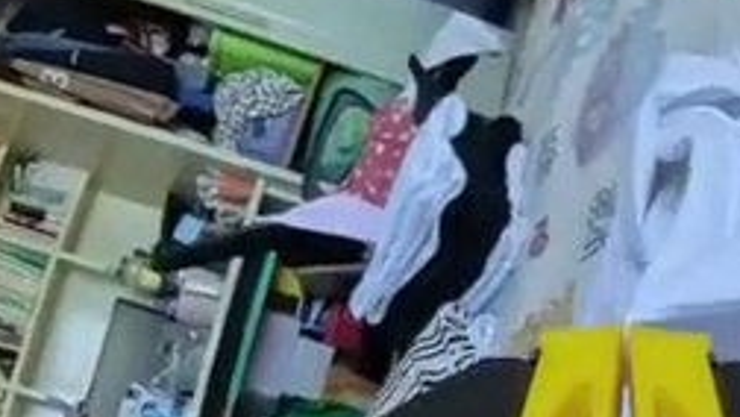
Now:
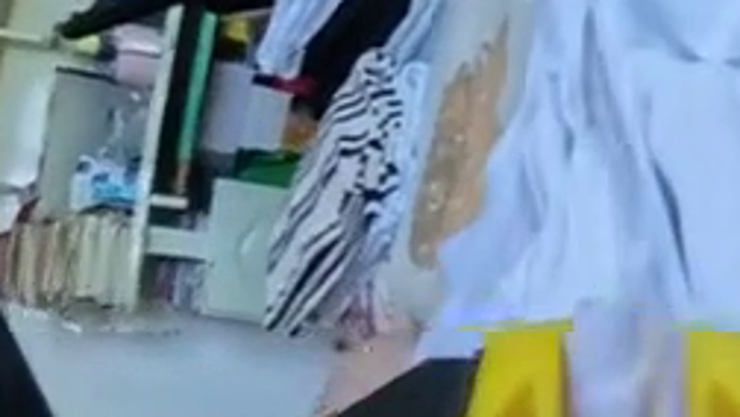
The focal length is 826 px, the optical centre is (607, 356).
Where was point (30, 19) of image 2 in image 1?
[98, 249]
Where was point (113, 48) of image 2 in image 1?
[174, 288]
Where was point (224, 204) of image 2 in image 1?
out of view
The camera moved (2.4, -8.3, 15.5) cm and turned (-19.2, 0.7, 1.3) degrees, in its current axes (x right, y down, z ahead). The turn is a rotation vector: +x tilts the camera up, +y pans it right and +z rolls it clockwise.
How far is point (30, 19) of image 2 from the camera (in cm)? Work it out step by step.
Same point in image 1: (98, 249)
Lens distortion: too large to triangulate
Depth: about 241.9 cm
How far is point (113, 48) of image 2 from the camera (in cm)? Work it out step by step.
Same point in image 1: (174, 288)
Lens distortion: too large to triangulate
Depth: about 235.7 cm
